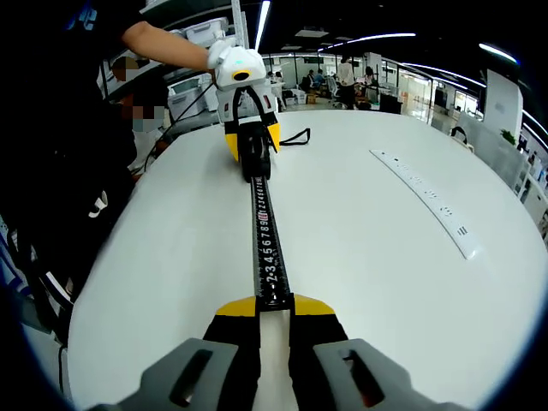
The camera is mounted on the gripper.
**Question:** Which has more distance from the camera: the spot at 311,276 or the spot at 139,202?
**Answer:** spot at 139,202

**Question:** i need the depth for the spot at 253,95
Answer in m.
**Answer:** 0.258

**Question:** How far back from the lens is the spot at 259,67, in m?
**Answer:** 0.199

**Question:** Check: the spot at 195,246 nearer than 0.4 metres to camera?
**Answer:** Yes.

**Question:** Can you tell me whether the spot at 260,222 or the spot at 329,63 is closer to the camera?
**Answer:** spot at 260,222

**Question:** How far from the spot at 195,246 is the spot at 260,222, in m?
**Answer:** 0.084

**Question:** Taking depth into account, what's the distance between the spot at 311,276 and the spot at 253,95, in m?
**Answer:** 0.284

